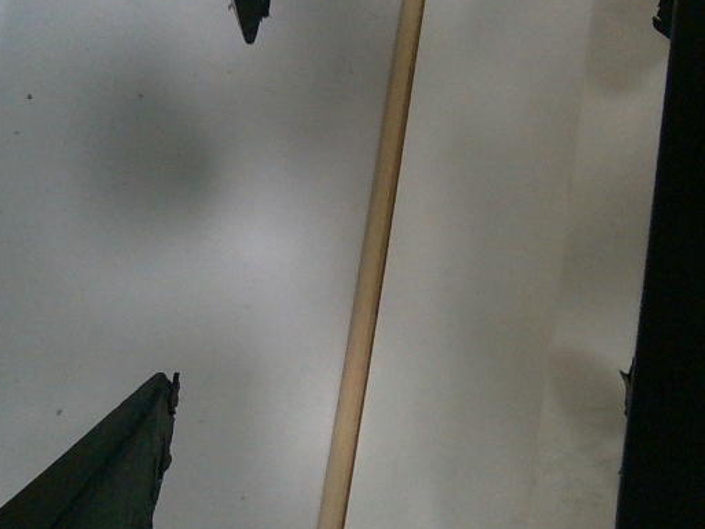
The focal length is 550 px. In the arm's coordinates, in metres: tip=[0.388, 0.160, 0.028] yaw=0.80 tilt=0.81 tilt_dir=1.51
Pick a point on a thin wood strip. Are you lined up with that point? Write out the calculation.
Thin wood strip: at (374, 263)
Going straight down, the gripper lands at: (135, 304)
Gap right in the picture ≈ 0.110 m
Gap up in the picture ≈ 0.013 m
Picture right, in the arm's axes = (cos(yaw), sin(yaw)) = (cos(0.80), sin(0.80)) = (0.697, 0.717)
Picture up, in the arm's axes = (-sin(yaw), cos(yaw)) = (-0.717, 0.697)
Move = gap right × picture right + gap up × picture up = 0.110 × (0.697, 0.717) + 0.013 × (-0.717, 0.697) = (0.067, 0.088) m
Target = tip + move = (0.388, 0.160) + (0.067, 0.088) = (0.455, 0.248) m
Length of the move = √(0.067² + 0.088²) = 0.111 m
Lined up (within 0.02 m)? 0.111 ≥ 0.02, so no
